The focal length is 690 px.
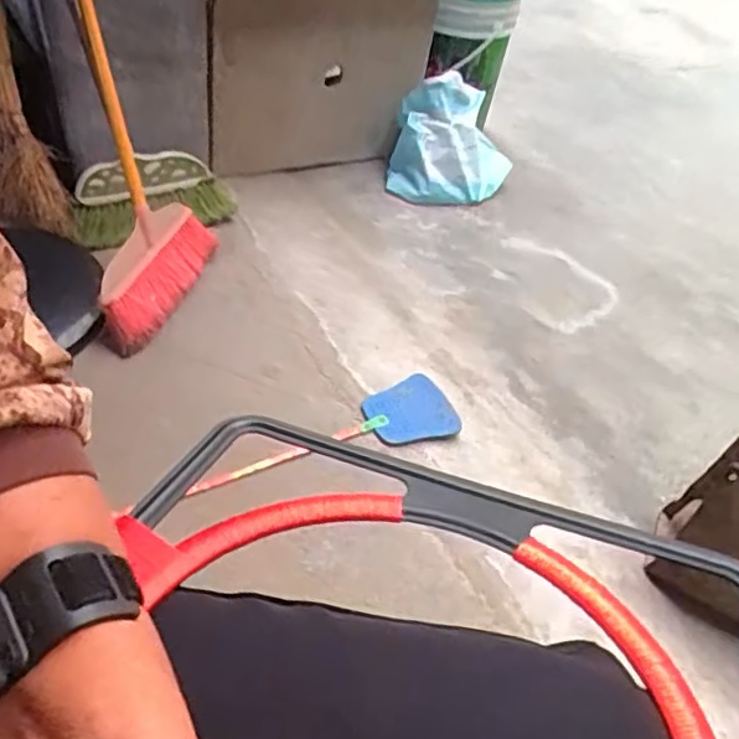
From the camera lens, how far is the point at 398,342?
1.335m

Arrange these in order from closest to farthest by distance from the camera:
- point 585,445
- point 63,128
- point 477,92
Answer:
point 585,445 → point 63,128 → point 477,92

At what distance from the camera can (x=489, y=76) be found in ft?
5.674

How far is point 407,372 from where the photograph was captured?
1283 mm

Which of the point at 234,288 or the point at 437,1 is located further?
the point at 437,1

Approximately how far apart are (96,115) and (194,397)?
1.804 ft

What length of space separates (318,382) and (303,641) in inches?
34.63

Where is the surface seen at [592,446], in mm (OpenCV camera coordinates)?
(369, 128, 1143)

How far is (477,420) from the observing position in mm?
1175

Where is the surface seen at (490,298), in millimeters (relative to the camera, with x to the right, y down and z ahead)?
(264, -156, 1505)

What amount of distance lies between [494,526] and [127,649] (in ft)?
0.691

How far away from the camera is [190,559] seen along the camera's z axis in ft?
1.133

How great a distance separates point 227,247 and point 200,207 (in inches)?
5.40

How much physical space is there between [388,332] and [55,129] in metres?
0.770

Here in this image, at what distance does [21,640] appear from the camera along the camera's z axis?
240 millimetres

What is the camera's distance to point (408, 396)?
112.9cm

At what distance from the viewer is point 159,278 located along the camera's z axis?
1217 mm

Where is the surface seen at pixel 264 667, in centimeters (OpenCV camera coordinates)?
(-4.6, 13.0, 30.0)

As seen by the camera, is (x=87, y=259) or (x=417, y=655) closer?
(x=417, y=655)

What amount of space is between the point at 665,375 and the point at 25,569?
1.217 metres

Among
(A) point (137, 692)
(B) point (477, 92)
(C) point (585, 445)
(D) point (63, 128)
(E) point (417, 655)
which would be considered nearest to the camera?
(A) point (137, 692)

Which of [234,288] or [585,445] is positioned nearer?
[585,445]

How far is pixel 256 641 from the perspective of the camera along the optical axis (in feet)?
1.032
